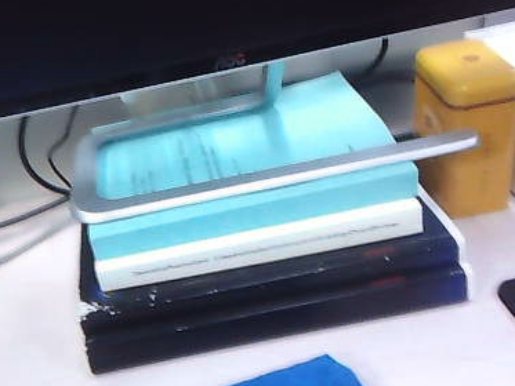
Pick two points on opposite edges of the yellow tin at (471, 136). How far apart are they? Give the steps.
Physical size ≈ 15.4 cm
Edges: (471, 40), (471, 215)
Size in the image = 215 − 40 = 175 px
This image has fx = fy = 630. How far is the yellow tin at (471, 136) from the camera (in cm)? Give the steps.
Distance = focal length × physical size ÷ size in the image = 630 × 15.4 ÷ 175 = 55.4 cm
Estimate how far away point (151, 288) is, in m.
0.48
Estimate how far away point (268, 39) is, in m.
0.48
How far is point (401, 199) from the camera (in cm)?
48.4
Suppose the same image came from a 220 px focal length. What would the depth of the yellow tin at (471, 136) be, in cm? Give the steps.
Distance = focal length × physical size ÷ size in the image = 220 × 15.4 ÷ 175 = 19.4 cm
